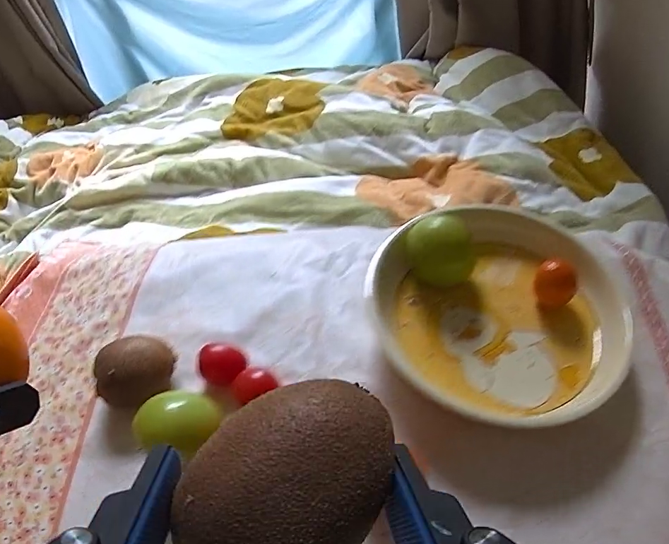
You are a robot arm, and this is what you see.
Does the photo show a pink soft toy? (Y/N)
N
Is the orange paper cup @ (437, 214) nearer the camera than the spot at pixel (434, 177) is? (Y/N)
not in the image
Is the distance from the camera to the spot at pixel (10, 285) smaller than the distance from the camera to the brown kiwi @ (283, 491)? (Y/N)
N
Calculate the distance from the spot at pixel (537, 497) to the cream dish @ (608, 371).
96 millimeters
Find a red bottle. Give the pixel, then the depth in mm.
red bottle not visible
